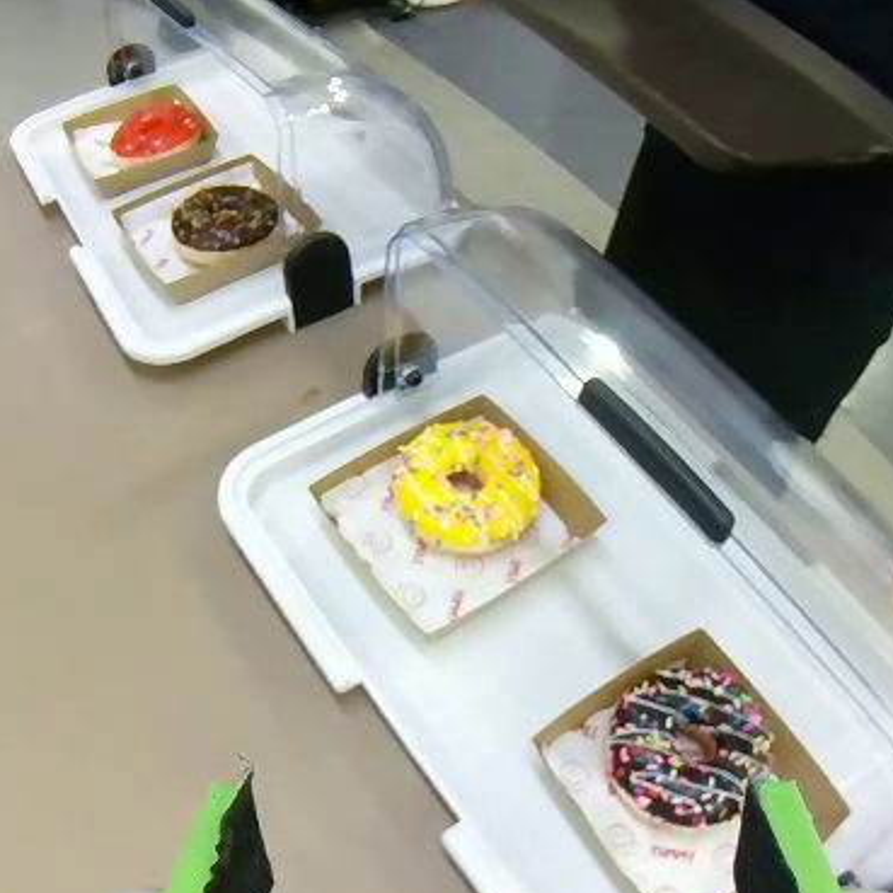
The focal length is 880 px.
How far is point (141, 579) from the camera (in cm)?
53.8
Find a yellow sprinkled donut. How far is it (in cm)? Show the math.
Position in the image: (468, 480)
Endpoints: (395, 486), (540, 486)
Apparent size = 540 - 395 = 145 px
True size ≈ 9.2 cm
Distance = focal length * true size / apparent size = 880 * 9.2 / 145 = 55.8 cm
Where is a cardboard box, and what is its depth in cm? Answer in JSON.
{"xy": [644, 848], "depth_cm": 47.1}
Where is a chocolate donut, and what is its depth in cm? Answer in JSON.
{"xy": [688, 746], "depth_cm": 48.3}
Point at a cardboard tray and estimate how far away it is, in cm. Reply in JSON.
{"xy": [693, 649], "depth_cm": 51.6}
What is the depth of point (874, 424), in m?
1.921
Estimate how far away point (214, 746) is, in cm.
48.6
